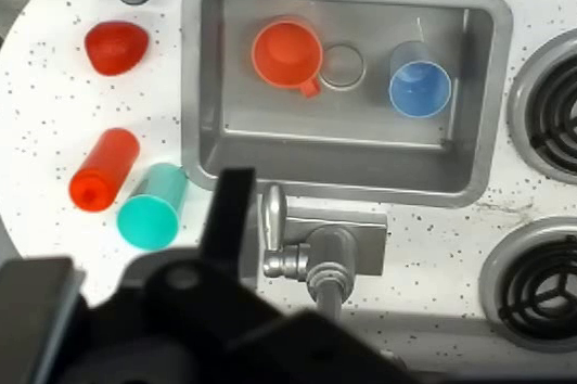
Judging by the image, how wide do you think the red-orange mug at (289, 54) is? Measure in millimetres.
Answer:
58mm
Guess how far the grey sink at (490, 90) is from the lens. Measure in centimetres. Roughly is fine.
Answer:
63cm
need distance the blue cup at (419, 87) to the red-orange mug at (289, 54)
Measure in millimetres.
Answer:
111mm
